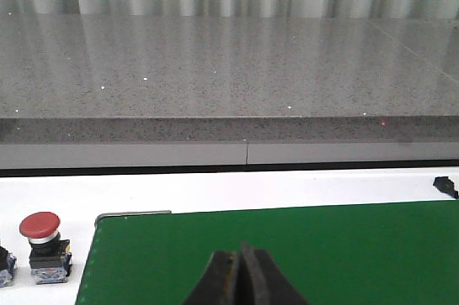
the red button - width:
1.5 inches
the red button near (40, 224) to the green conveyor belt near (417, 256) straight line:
14.8 inches
